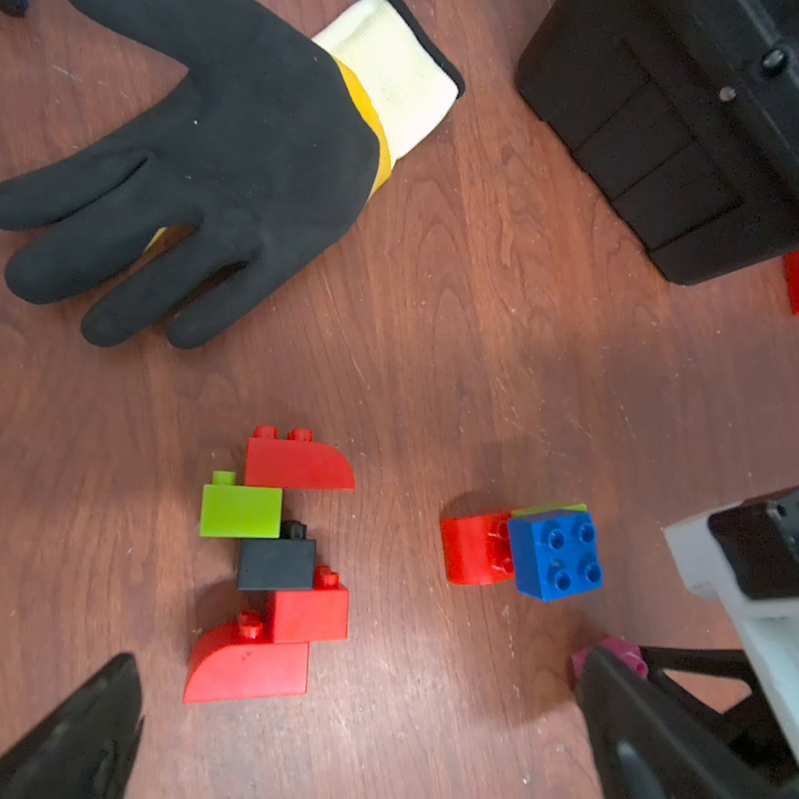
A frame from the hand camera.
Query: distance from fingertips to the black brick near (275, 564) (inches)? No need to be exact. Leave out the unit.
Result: 4
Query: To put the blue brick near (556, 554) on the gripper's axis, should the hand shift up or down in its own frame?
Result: down
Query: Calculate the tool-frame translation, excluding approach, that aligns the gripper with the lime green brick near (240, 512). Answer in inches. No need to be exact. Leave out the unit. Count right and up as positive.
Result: [-2, -1]
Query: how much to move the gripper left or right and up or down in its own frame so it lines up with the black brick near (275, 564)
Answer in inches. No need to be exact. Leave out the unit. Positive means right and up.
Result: [-1, -2]
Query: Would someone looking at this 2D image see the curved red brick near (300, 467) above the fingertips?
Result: yes
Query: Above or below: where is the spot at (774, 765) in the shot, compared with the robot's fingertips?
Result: below
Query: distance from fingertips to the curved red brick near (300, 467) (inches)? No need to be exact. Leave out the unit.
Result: 4
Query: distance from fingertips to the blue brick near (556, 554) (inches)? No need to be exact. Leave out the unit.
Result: 5
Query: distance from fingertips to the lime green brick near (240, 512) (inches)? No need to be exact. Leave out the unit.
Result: 4
